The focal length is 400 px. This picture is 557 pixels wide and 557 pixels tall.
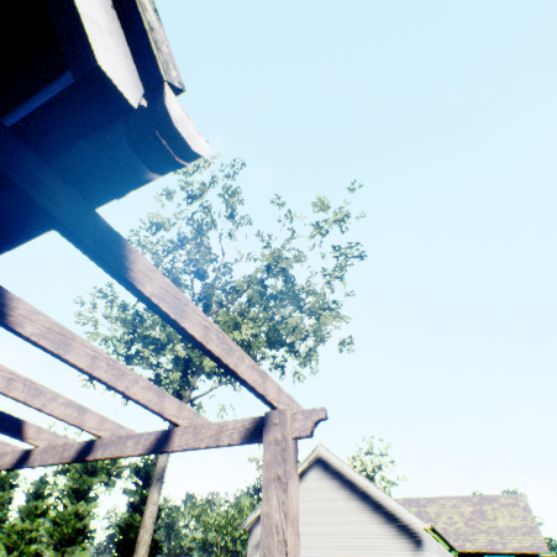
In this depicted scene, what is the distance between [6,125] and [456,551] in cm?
3345

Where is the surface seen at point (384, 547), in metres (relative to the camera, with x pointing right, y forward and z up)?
(5.36, 21.03, -13.99)

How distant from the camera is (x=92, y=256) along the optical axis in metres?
1.43

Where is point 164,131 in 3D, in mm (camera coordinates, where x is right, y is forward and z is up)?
(-379, 1268, 481)

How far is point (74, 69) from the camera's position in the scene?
1133 millimetres

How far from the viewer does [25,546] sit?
32.7m

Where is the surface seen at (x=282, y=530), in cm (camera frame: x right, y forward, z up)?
(1, 208, -133)

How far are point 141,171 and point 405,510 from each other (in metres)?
24.4

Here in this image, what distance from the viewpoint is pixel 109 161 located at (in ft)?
4.42

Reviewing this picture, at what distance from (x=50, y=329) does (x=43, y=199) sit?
3.38ft

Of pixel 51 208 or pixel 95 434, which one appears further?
pixel 95 434

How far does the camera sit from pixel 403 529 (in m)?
21.2

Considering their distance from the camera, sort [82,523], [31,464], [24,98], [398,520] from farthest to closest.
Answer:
[82,523]
[398,520]
[31,464]
[24,98]

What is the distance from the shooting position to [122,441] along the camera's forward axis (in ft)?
9.72

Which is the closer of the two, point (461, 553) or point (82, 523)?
point (461, 553)

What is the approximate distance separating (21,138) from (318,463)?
2674 cm

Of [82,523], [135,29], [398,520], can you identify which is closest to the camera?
[135,29]

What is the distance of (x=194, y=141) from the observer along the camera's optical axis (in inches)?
53.0

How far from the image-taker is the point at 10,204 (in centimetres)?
151

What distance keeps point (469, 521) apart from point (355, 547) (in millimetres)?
13627

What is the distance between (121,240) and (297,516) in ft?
5.85

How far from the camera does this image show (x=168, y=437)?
9.19 ft

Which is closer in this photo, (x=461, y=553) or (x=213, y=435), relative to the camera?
(x=213, y=435)
